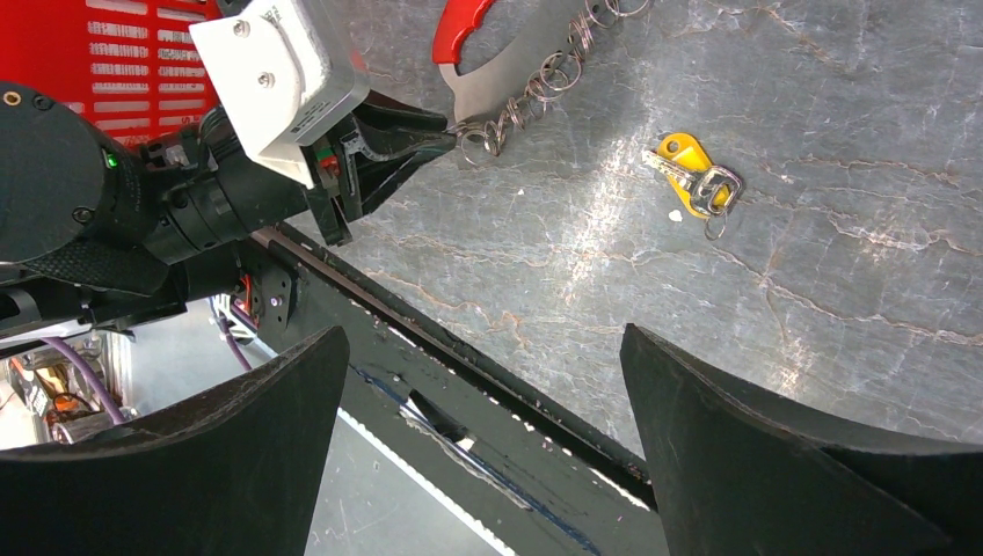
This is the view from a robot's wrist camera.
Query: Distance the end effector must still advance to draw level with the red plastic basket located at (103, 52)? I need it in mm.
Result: 300 mm
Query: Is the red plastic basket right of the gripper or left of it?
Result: left
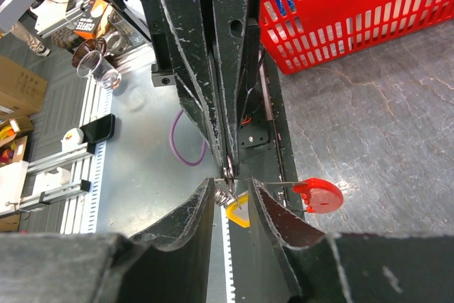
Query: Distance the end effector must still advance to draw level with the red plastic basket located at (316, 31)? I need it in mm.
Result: 372 mm
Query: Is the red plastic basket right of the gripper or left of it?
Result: right
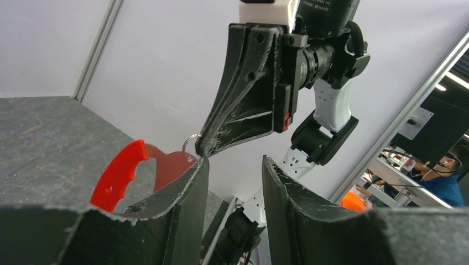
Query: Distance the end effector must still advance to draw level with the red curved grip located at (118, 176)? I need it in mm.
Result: 27 mm
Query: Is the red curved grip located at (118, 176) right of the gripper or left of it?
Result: left
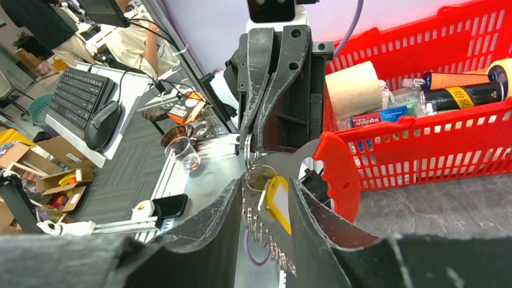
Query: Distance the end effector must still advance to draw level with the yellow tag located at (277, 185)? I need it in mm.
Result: 10 mm
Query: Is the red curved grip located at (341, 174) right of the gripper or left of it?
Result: right
